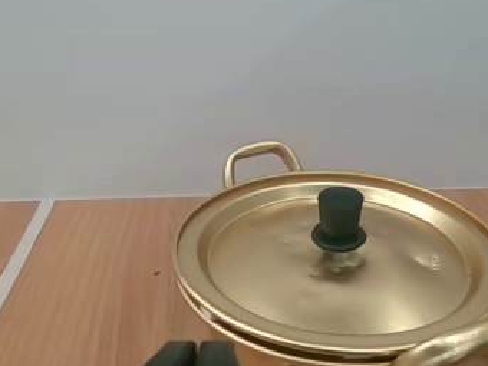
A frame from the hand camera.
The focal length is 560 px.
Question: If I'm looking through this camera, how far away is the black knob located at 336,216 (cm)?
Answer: Close to 27.1 centimetres.

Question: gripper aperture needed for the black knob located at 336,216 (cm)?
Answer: Somewhere near 2.0 centimetres.

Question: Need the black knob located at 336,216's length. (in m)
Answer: It's about 0.032 metres long.

